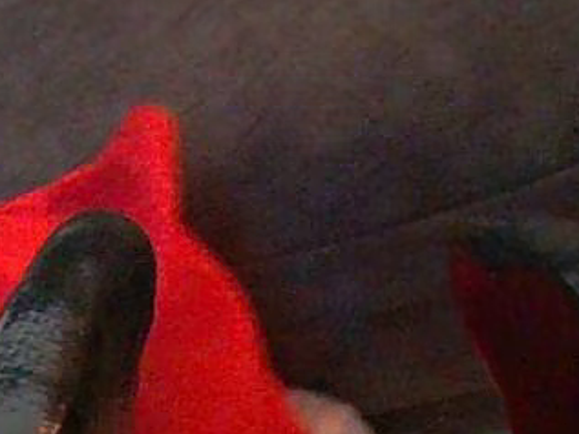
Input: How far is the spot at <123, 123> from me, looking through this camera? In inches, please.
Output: About 11.5 in.
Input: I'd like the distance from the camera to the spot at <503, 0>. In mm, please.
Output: The depth is 294 mm.
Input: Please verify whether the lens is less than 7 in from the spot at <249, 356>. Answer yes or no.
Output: no
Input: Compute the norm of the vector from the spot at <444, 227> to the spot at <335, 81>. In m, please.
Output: About 0.071 m, straight-line.
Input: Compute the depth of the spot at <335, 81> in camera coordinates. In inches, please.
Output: It's 11.4 in away.
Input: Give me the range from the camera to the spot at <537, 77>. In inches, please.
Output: The spot at <537, 77> sits about 11.2 in away.
